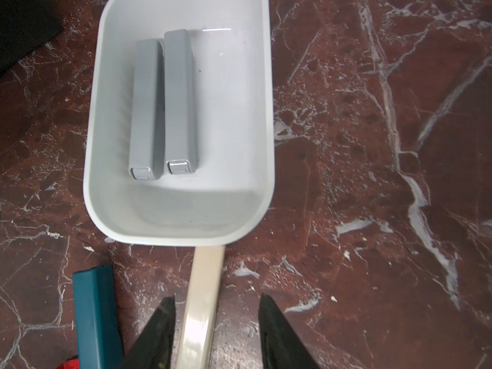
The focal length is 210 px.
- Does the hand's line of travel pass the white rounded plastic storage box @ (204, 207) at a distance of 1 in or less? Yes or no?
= no
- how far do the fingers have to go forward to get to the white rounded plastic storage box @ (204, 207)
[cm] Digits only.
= 13.6
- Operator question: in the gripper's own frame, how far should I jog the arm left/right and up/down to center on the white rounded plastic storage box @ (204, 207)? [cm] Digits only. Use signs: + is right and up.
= (-1.3, -3.5)
